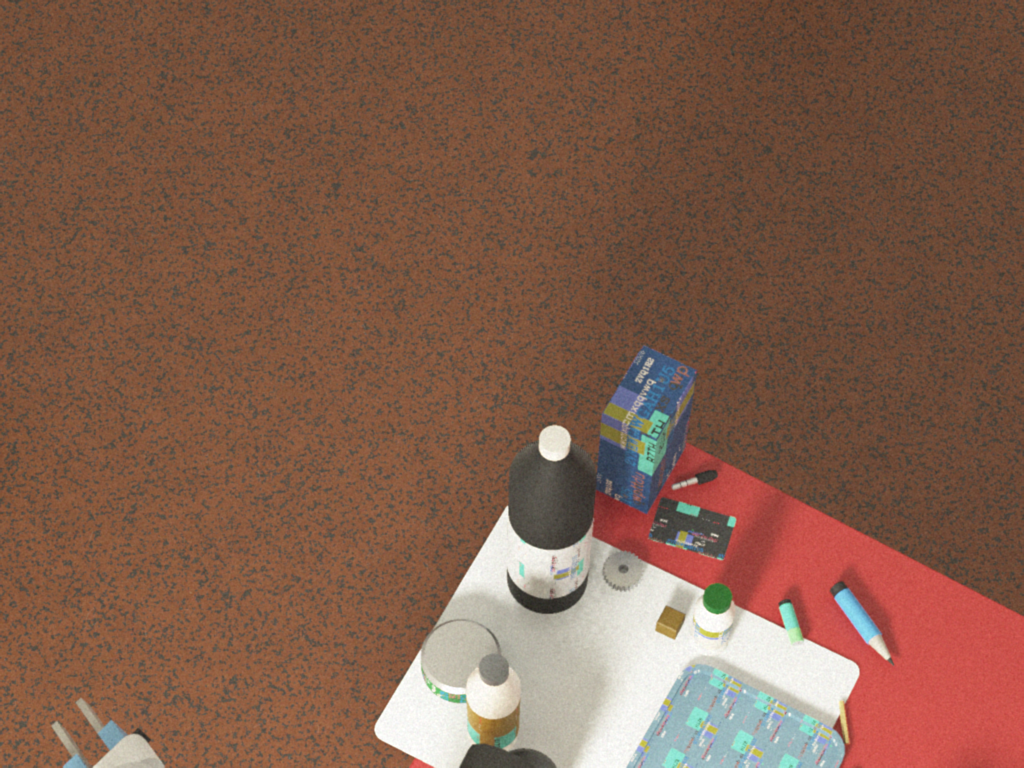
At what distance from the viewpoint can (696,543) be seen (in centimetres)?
270.5

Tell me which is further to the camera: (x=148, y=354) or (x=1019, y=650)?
(x=148, y=354)

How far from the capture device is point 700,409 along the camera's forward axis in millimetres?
3572

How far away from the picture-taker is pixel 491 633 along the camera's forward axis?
8.567ft

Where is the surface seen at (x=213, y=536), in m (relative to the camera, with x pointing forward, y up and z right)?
(3.462, -0.212, -0.416)

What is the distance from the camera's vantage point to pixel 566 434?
2.414m

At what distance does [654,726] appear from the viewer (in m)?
2.584

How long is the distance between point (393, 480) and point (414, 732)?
3.111ft

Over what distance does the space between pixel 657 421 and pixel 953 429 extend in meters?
1.089

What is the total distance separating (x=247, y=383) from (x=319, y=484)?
197 mm

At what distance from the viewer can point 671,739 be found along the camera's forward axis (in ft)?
8.486

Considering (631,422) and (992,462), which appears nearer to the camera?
(631,422)

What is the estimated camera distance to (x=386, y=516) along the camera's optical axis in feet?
11.418

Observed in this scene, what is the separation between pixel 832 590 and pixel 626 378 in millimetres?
324

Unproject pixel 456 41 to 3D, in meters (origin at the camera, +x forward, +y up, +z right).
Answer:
(3.896, 0.537, -0.087)

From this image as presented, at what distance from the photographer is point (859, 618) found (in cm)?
264.4

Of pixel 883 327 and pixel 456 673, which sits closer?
pixel 456 673
